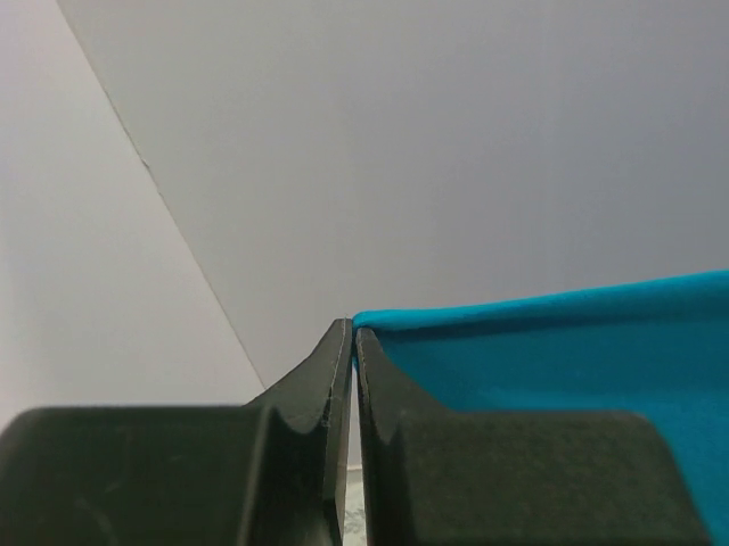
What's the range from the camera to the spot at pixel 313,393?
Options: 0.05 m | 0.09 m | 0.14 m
0.09 m
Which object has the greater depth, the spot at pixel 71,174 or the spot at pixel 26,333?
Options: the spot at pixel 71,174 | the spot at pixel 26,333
the spot at pixel 71,174
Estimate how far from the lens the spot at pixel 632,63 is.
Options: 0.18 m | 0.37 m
0.37 m
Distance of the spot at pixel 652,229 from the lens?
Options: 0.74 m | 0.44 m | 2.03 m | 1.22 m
0.44 m
